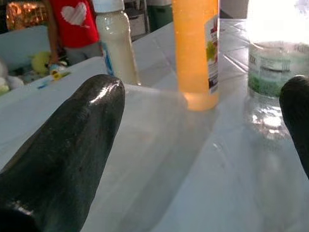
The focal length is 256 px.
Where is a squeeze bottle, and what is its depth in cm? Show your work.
Location: (195, 33)
Edges: (174, 24), (218, 24)
Span in the image = 218 − 174 = 44 px
Physical span ≈ 4.8 cm
Depth = focal length × physical span ÷ span in the image = 256 × 4.8 ÷ 44 = 27.9 cm
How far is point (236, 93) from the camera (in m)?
0.35
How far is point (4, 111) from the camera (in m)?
0.35
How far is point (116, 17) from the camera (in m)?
0.32
